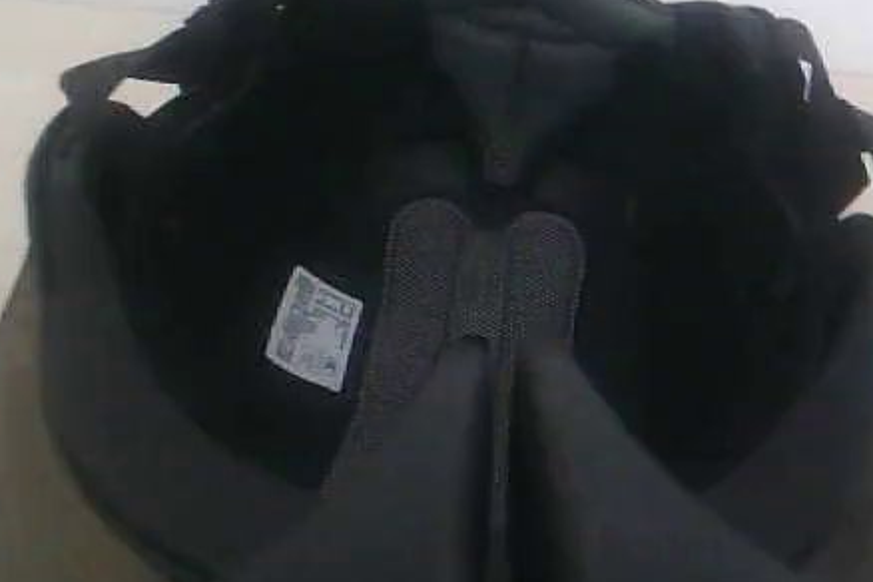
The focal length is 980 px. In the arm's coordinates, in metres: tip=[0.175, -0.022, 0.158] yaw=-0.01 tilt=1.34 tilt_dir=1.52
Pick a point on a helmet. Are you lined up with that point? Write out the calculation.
Helmet: pixel (473, 321)
Where the gripper would land, going straight down: below the image
Offset right in the image ~ 0.011 m
Offset up in the image ~ 0.203 m
Image right, in the arm's axes = (cos(yaw), sin(yaw)) = (cos(-0.01), sin(-0.01)) = (1.000, -0.010)
Image up, in the arm's axes = (-sin(yaw), cos(yaw)) = (0.010, 1.000)
Move = offset right * image right + offset up * image up = 0.011 * (1.000, -0.010) + 0.203 * (0.010, 1.000) = (0.013, 0.203) m
Target = tip + move = (0.175, -0.022) + (0.013, 0.203) = (0.188, 0.181) m
Distance to move = sqrt(0.013**2 + 0.203**2) = 0.203 m
Lined up (within 0.02 m)? 0.203 >= 0.02, so no
